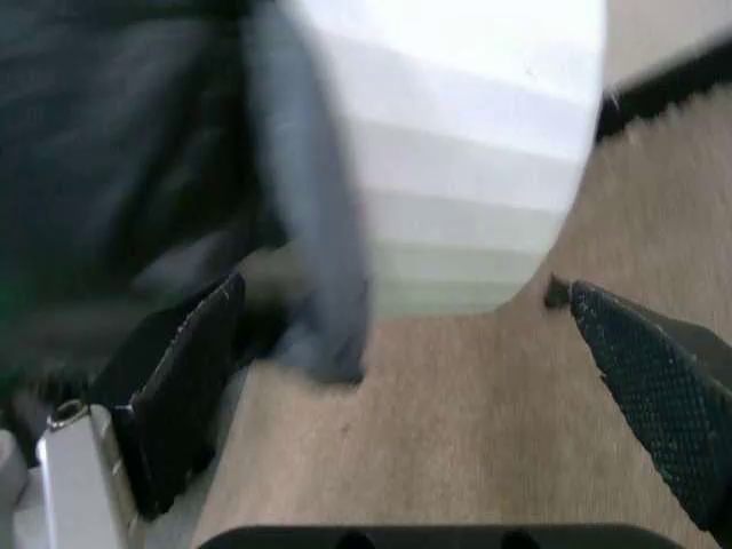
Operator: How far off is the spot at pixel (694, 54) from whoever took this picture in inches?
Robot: Approx. 16.3 inches.
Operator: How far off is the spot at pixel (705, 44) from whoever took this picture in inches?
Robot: Approx. 16.0 inches.
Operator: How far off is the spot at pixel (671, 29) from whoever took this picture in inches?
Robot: Approx. 16.0 inches.
